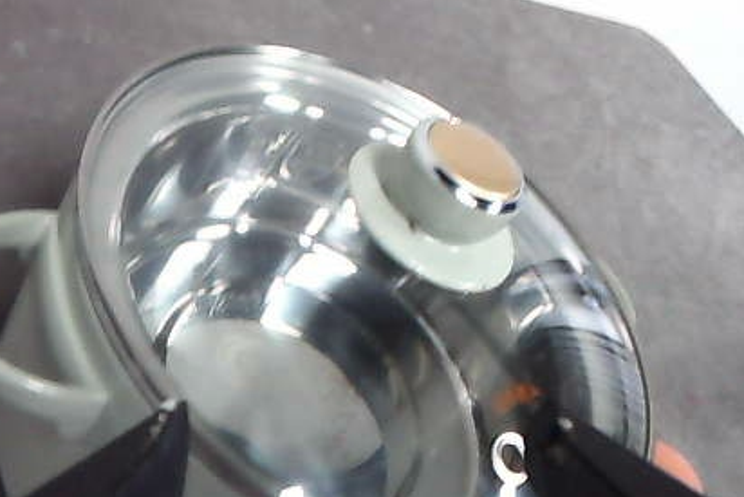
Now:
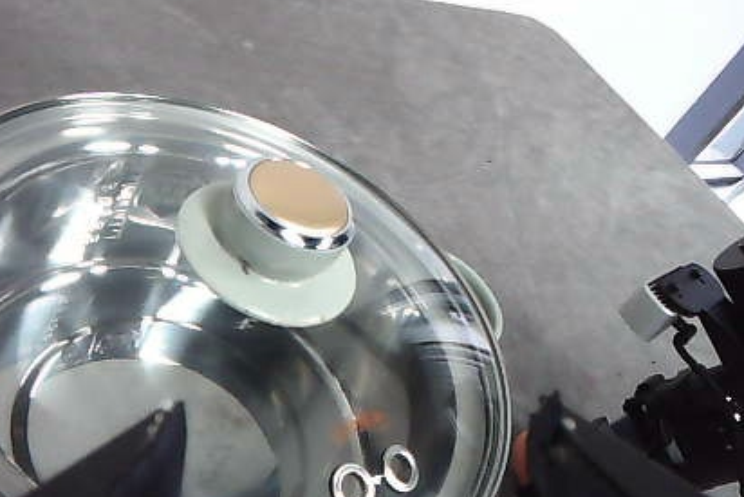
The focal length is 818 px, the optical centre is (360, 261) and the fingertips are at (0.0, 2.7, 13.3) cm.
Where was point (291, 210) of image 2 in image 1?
[468, 169]
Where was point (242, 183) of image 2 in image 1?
[421, 138]
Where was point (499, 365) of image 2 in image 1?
[637, 357]
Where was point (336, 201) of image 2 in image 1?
[510, 167]
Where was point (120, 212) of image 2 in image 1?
[274, 172]
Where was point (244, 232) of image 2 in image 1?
[418, 187]
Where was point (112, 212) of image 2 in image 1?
[268, 171]
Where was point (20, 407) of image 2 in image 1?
[160, 349]
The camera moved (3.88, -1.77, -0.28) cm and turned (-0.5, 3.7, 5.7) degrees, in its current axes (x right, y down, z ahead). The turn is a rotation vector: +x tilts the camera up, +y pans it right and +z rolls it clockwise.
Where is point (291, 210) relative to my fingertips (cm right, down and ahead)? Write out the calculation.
In image 1: (468, 169)
Lens distortion: small
Without the rotation = (468, 169) rotated by (0.5, -3.7, -5.7) degrees = (405, 155)
Parallax in x = 405 - 291 = 114 px
Pixels from centre = 405 - 360 = 45 px
Depth = (focal length * move right - pixels from centre * move ahead) / parallax = (818 * 3.88 - 45 * (-0.28)) / 114 = (3173.84 - (-12.6)) / 114 = 3186.44 / 114 = 28.0 cm
Right of the camera = (x - centre x) * depth / focal length = (291 - 360) * 28.0 / 818 = -2.4 cm
Down from the camera = (y - centre y) * depth / focal length = (210 - 261) * 28.0 / 818 = -1.7 cm
Offset = (right, down, depth) - fingertips = (-2.4, -1.7, 28.0) - (0.0, 2.7, 13.3) = (-2.4, -4.4, 14.7) cm
Between the fingers? no
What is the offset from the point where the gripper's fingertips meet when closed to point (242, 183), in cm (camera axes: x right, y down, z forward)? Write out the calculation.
In image 1: (421, 138)
Lens distortion: small
Without the rotation = (421, 138) rotated by (0.5, -3.7, -5.7) degrees = (355, 128)
Parallax in x = 355 - 242 = 113 px
Pixels from centre = 355 - 360 = -5 px
Depth = (focal length * move right - pixels from centre * move ahead) / parallax = (818 * 3.88 - (-5) * (-0.28)) / 113 = (3173.84 - 1.4) / 113 = 3172.44 / 113 = 28.1 cm
Right of the camera = (x - centre x) * depth / focal length = (242 - 360) * 28.1 / 818 = -4.1 cm
Down from the camera = (y - centre y) * depth / focal length = (183 - 261) * 28.1 / 818 = -2.7 cm
Offset = (right, down, depth) - fingertips = (-4.1, -2.7, 28.1) - (0.0, 2.7, 13.3) = (-4.1, -5.4, 14.8) cm
Between the fingers? no
